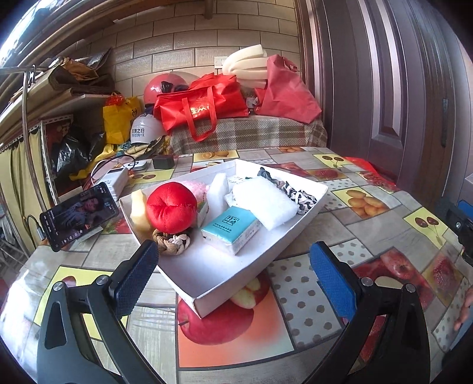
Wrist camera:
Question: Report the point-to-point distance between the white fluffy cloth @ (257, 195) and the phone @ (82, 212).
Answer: 30 cm.

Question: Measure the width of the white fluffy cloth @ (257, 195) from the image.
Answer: 5 cm.

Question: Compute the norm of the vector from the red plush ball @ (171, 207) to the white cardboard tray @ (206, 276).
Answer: 9 cm.

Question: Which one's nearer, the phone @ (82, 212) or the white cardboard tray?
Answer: The white cardboard tray.

